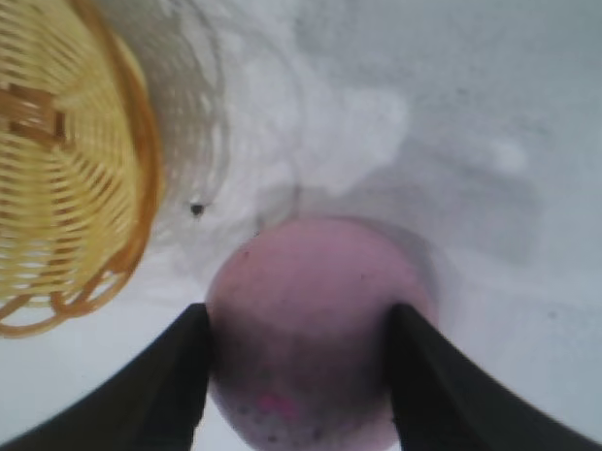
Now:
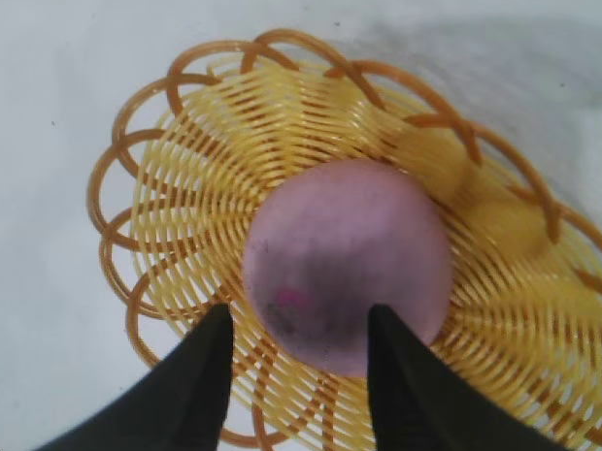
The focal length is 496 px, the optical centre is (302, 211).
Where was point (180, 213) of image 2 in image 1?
out of view
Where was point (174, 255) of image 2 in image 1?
out of view
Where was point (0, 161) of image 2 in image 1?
out of view
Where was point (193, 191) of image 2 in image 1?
out of view
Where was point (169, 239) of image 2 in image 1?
out of view
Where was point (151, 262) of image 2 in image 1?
out of view
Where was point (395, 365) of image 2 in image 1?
on the gripper
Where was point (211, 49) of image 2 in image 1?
out of view
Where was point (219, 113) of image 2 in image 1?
out of view
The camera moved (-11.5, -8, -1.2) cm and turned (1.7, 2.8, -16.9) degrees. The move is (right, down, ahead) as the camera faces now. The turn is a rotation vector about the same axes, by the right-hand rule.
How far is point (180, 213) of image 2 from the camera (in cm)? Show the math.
Match in image 1: out of view, so can't triangulate
Depth ≈ 17.0 cm
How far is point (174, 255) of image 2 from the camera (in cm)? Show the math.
Match in image 1: out of view, so can't triangulate
Depth ≈ 17.0 cm
